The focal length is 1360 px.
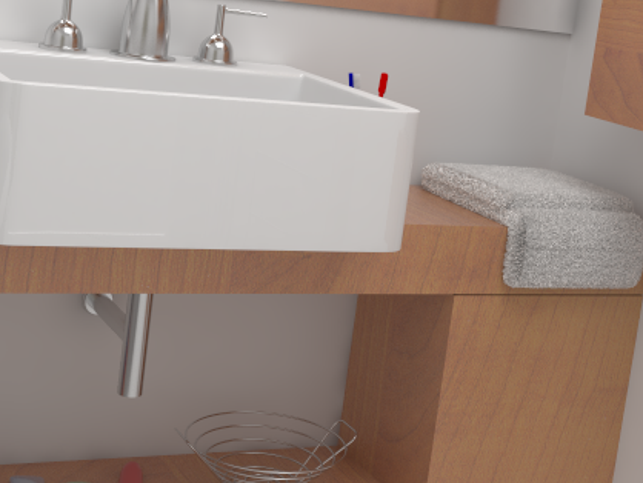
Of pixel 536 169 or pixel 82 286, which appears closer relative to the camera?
pixel 82 286

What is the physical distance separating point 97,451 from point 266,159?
86 cm

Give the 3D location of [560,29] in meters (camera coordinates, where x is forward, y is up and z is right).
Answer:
(2.76, 0.43, 0.49)

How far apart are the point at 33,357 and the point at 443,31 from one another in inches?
38.9

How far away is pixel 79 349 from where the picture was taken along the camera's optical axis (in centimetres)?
251

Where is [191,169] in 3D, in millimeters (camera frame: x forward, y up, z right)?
(1919, 101, -181)

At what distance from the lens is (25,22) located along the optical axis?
232 centimetres

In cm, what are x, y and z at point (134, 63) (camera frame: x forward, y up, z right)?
(227, 30, -31)

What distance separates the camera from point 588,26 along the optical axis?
2.73 meters

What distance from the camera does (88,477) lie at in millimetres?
2483

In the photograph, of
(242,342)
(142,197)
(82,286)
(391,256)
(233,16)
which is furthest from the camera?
(242,342)

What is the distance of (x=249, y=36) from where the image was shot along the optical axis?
2489mm

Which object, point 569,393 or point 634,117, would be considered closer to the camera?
point 634,117

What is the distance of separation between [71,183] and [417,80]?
0.99m

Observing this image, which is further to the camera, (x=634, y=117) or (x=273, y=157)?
(x=634, y=117)

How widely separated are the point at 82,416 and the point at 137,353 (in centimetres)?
33

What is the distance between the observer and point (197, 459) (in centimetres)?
263

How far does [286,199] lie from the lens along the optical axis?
1991 mm

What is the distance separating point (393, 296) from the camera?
2588mm

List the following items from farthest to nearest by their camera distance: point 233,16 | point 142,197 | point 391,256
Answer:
1. point 233,16
2. point 391,256
3. point 142,197

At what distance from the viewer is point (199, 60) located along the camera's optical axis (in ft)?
7.77

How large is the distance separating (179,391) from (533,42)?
99cm

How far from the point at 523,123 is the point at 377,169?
830 mm
